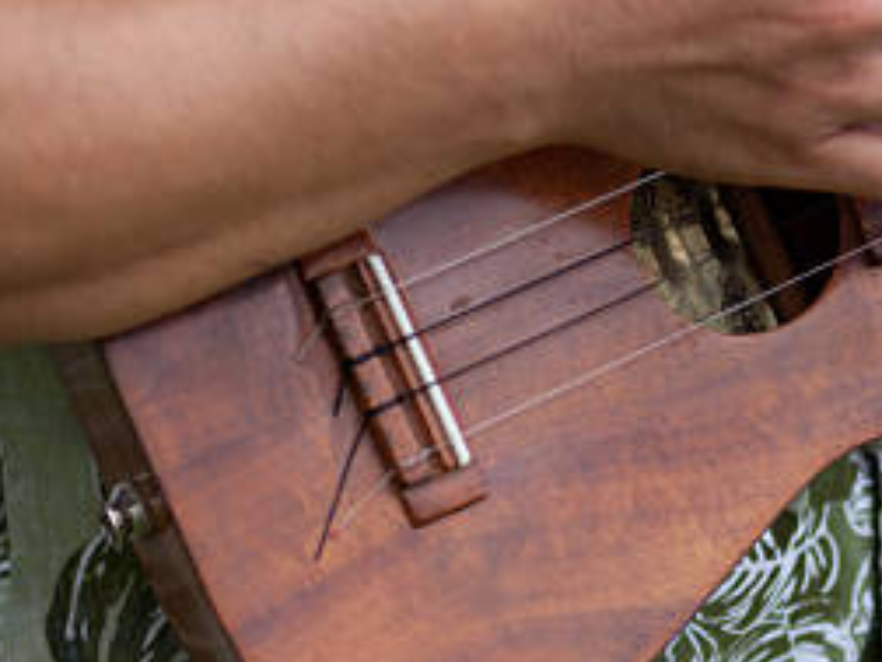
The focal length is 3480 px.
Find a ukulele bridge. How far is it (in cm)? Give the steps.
Pixel: (393, 380)
Edge pixels: (334, 246), (453, 513)
Apparent span = sqrt((453 - 334)**2 + (513 - 246)**2) = 292 px
True span ~ 7.1 cm
Distance = focal length * true span / apparent span = 3480 * 7.1 / 292 = 84.6 cm
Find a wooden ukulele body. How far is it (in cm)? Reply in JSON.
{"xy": [547, 453], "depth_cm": 86.5}
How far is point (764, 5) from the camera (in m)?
0.821
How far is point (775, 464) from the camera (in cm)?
88.4
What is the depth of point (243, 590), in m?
0.827
